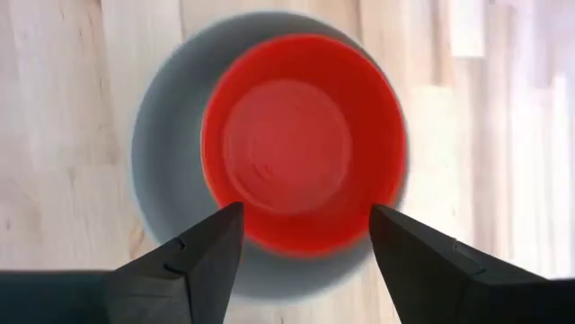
farther from camera: the spot at [172, 256] or the red bowl at [301, 145]? the red bowl at [301, 145]
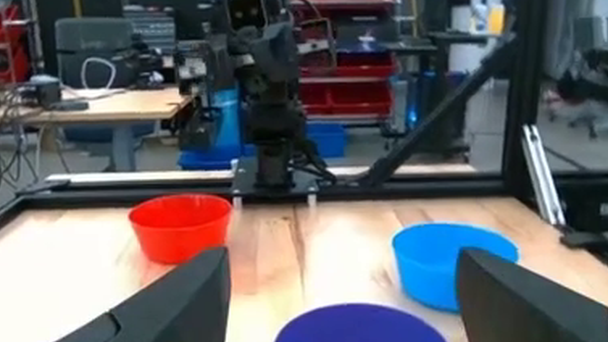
farther from camera: the spot at [573, 179] or the spot at [76, 234]? the spot at [573, 179]
